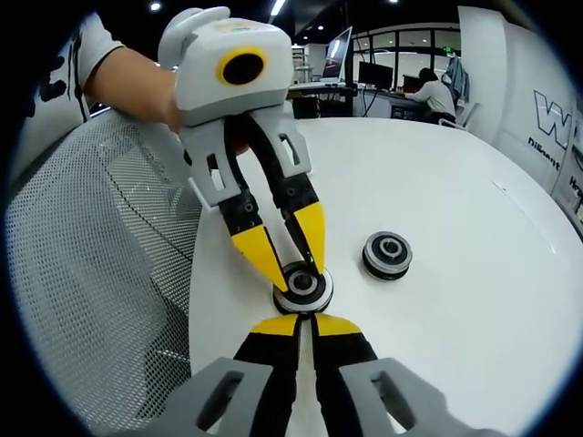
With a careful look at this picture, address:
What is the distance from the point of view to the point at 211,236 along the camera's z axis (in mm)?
193

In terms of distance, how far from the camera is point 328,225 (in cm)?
19.5

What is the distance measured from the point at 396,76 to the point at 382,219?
13.700 feet

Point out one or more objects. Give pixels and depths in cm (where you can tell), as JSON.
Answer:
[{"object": "wheel", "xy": [302, 289], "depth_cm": 12.5}, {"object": "ring", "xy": [323, 291]}]

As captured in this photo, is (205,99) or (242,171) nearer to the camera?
(205,99)

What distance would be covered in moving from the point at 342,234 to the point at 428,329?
0.392 ft

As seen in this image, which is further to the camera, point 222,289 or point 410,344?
point 222,289

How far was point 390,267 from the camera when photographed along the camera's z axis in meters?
0.133

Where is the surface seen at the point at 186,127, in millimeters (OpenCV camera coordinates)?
(-71, -60, 94)

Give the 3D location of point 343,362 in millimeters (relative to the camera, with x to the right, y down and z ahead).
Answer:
(18, 57, 62)

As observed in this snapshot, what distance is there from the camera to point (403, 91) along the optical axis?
159.5 centimetres

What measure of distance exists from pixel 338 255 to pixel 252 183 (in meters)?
0.166

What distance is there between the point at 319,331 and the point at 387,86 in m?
2.985

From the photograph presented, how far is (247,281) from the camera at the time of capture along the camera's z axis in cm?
15.1

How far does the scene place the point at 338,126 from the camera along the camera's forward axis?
47.7 centimetres

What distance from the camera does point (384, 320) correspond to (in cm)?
11.8

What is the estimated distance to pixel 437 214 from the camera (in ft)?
0.652

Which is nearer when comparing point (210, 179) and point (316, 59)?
point (210, 179)
